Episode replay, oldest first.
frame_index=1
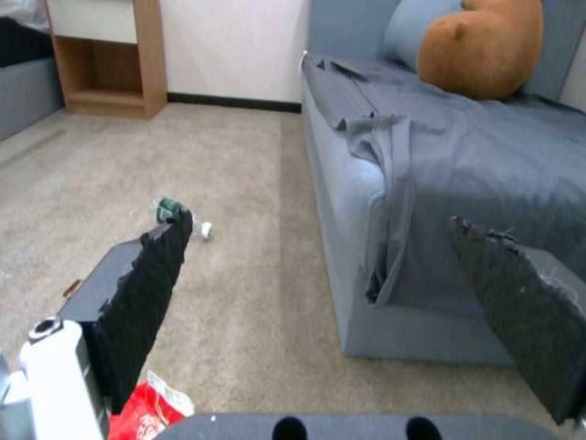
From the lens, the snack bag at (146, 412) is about 41.7 centimetres away.
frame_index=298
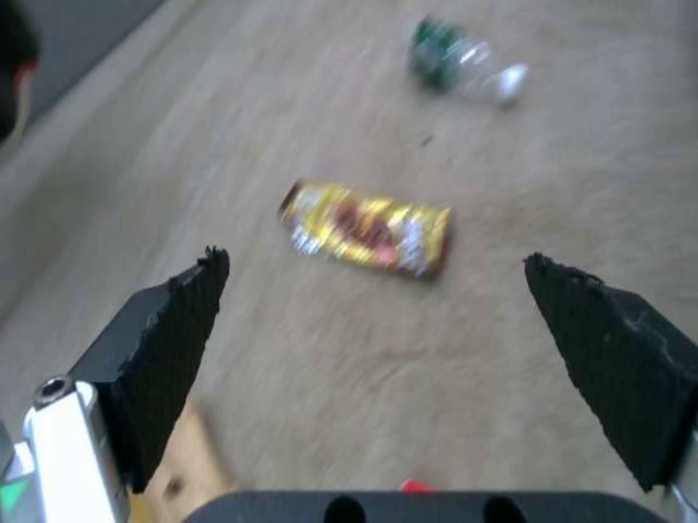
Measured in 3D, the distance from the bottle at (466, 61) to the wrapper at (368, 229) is 23.0 centimetres.
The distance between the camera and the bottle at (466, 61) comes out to 47.3 centimetres.
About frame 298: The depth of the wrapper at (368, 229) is 40.8 centimetres.
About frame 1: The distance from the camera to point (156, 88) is 162.3 centimetres.
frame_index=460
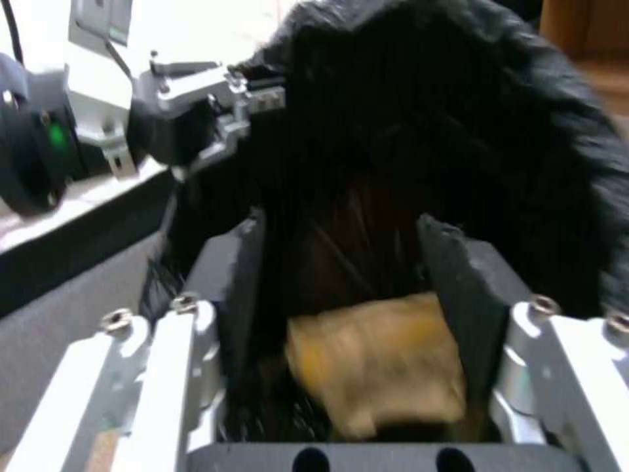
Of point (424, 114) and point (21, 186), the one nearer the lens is point (21, 186).
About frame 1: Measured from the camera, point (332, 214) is 60.9 centimetres away.
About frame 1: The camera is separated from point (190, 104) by 182.4 centimetres.
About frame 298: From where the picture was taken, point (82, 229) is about 54.4 centimetres away.
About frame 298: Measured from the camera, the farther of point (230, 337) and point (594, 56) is point (594, 56).
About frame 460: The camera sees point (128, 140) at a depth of 20.4 centimetres.
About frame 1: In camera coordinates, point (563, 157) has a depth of 44.9 centimetres.
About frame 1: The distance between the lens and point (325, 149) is 61.6 centimetres.
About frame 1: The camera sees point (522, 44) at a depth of 76.6 centimetres.
